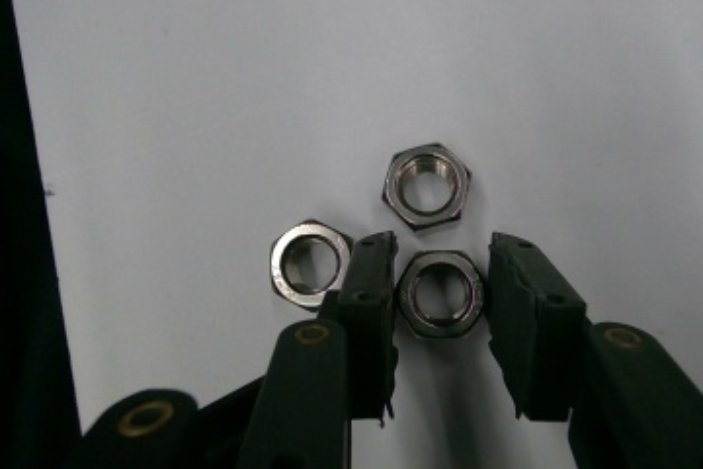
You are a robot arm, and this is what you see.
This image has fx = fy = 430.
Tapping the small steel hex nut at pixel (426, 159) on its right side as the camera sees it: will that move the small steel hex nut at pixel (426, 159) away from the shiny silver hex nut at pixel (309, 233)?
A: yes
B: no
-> B
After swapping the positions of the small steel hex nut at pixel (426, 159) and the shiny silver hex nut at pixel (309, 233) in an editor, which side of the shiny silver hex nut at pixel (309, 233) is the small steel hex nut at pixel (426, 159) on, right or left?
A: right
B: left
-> B
